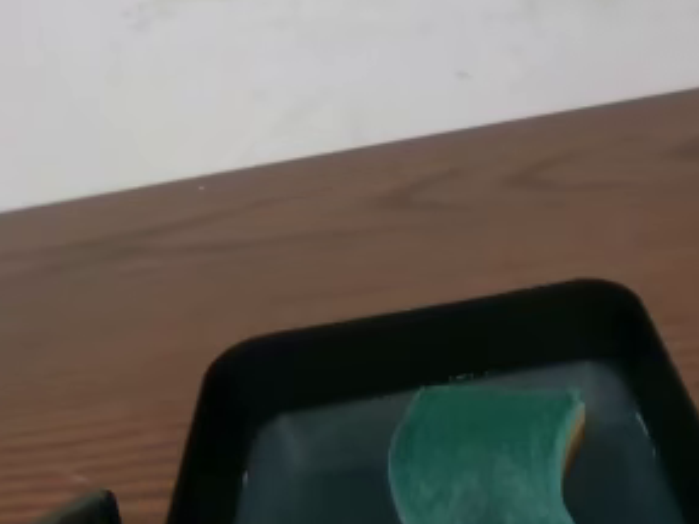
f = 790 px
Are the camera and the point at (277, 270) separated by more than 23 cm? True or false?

true

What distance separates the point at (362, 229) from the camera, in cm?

~50.4 cm

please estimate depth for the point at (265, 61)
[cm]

~57.8 cm

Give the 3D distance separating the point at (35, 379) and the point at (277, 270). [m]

~0.147 m

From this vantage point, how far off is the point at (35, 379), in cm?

~44.4 cm

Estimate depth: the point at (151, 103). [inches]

~23.6 in

